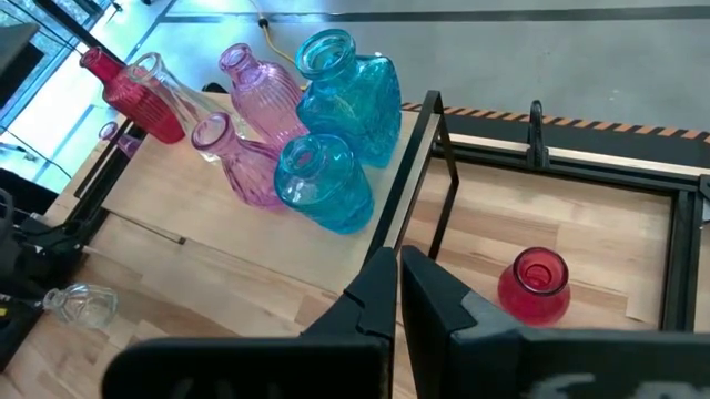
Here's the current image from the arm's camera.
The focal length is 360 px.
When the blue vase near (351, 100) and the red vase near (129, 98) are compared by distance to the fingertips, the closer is the blue vase.
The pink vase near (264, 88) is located ten inches from the end effector's fingertips.
